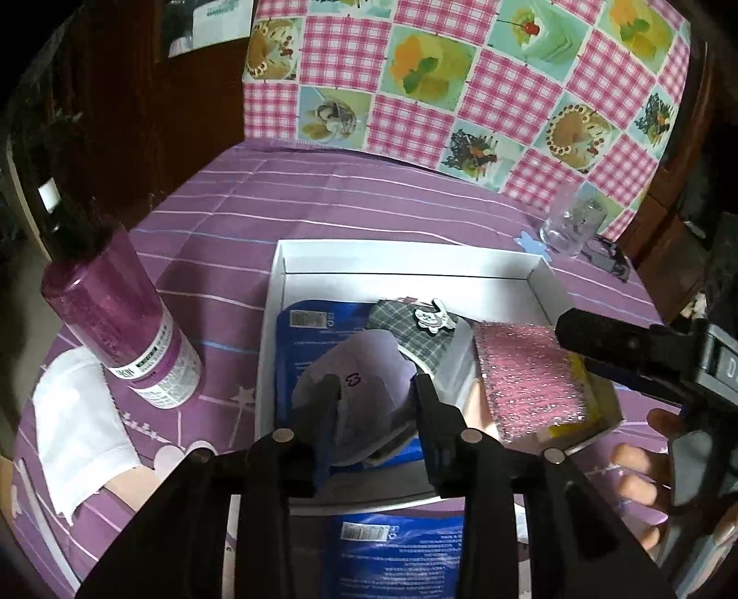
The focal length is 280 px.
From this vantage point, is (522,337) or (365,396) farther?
(522,337)

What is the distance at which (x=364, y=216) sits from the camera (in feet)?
1.06

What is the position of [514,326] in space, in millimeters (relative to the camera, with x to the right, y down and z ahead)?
(97, 12, 181)

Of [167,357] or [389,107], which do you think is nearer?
[167,357]

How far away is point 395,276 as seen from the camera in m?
0.26

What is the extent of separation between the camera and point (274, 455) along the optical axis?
6.8 centimetres

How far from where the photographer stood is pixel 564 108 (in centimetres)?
25.7

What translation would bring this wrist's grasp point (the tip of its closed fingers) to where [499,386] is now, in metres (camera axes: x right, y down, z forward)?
(0.075, 0.012, 0.025)

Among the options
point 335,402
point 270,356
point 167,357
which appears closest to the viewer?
point 335,402

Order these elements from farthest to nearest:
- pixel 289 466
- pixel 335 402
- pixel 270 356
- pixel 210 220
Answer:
pixel 210 220
pixel 270 356
pixel 335 402
pixel 289 466

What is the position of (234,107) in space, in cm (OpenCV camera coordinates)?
(-25.8, -36.9, 37.0)

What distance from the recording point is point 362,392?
114 mm

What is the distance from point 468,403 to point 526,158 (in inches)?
16.05

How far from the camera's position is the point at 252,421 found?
0.17m

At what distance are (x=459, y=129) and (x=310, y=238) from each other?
28.7cm

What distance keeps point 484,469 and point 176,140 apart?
0.72 meters

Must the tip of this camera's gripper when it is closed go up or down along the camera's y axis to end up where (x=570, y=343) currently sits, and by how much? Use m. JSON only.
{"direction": "up", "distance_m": 0.019}

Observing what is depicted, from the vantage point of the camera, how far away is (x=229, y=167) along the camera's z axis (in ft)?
1.23

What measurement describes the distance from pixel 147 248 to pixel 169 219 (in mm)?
58

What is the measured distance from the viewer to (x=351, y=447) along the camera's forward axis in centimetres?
11.0

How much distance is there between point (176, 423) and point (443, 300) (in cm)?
24.3

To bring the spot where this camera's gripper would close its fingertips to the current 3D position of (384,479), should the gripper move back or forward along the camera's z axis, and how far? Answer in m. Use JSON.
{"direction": "forward", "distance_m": 0.022}

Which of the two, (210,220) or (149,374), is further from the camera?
(210,220)

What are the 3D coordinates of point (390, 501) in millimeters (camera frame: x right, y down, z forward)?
(8, 108, 133)

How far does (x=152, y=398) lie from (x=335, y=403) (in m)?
0.13

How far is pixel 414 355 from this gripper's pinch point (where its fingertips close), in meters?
0.03

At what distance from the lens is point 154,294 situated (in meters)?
0.12
